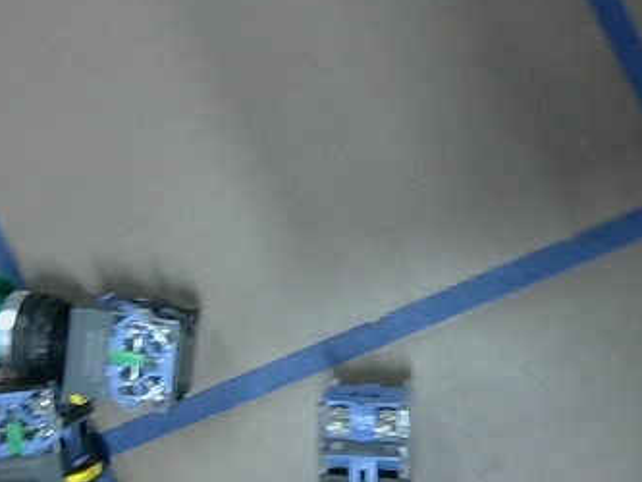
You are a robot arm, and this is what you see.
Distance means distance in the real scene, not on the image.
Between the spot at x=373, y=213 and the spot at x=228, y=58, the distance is three inches.
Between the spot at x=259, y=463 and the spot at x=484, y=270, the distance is four inches.
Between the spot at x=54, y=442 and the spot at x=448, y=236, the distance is six inches.
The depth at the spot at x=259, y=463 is thirteen inches.
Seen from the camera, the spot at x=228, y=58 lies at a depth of thirteen inches.
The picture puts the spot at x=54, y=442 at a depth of twelve inches.
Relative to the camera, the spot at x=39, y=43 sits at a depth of thirteen inches.
